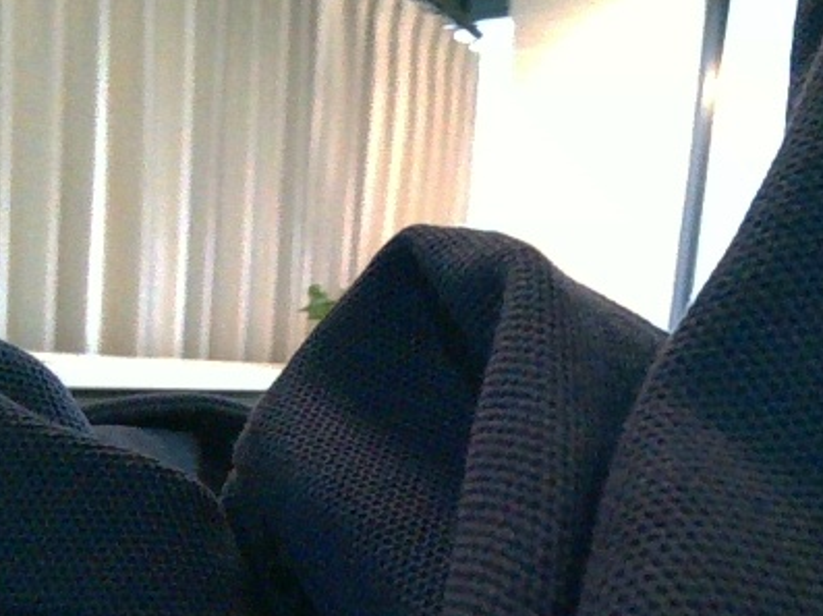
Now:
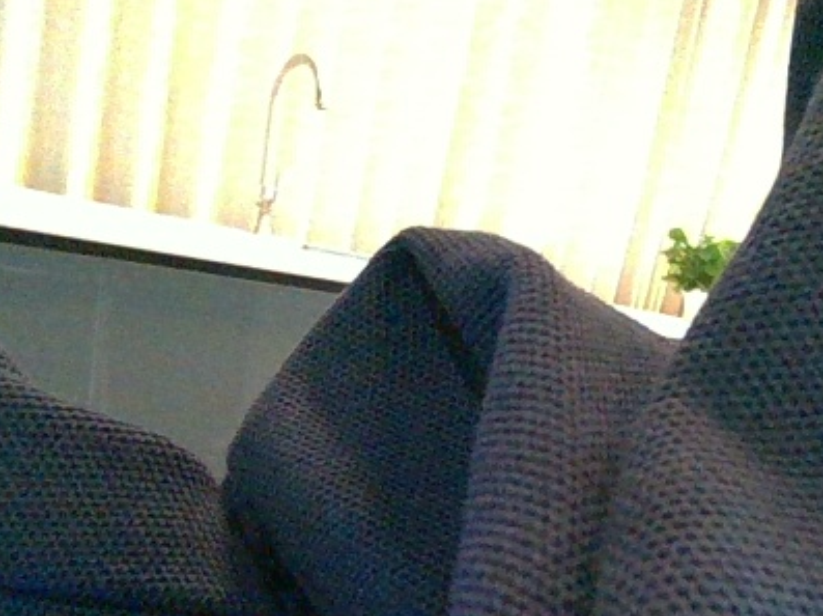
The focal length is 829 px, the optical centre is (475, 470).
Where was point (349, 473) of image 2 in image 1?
moved
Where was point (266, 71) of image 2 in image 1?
out of view
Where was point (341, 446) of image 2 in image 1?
moved
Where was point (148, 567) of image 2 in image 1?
moved
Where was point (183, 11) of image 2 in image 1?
out of view
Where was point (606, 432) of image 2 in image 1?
moved
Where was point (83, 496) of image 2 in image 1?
moved
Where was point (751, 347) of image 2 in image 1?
moved
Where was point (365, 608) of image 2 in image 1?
moved
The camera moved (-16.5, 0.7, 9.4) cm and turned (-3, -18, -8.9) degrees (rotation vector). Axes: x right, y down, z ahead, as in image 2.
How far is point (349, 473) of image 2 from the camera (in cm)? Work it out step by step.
In image 1: it moved, so can't triangulate
Depth ≈ 8.1 cm
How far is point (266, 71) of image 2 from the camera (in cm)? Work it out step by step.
In image 1: out of view, so can't triangulate
Depth ≈ 149.2 cm
